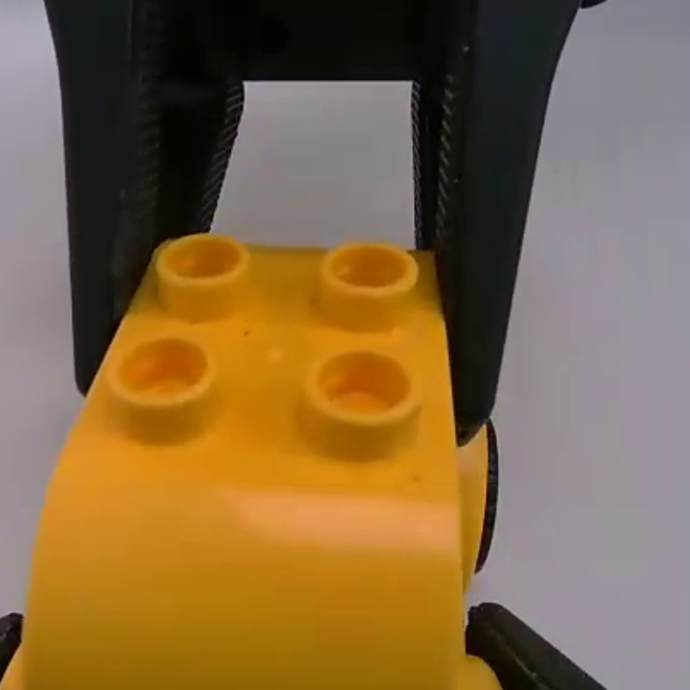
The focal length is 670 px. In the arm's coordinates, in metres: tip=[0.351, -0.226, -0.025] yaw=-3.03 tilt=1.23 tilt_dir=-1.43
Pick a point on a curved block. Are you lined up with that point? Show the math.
Curved block: at (247, 632)
Spot straight below the gripper: (254, 647)
Gap right in the image ~ 0.003 m
Gap up in the image ~ -0.017 m, ignoring height (the point only appears above the landing spot because of the viewpoint)
Image right, in the arm's axes = (cos(yaw), sin(yaw)) = (cos(-3.03), sin(-3.03)) = (-0.994, -0.111)
Image up, in the arm's axes = (-sin(yaw), cos(yaw)) = (0.111, -0.994)
Move = gap right * image right + gap up * image up = 0.003 * (-0.994, -0.111) + (-0.017) * (0.111, -0.994) = (-0.005, 0.017) m
Goal = tip + move = (0.351, -0.226) + (-0.005, 0.017) = (0.346, -0.209) m
Distance to move = sqrt((-0.005)**2 + 0.017**2) = 0.018 m
Lined up (within 0.02 m)? 0.018 < 0.02, so yes
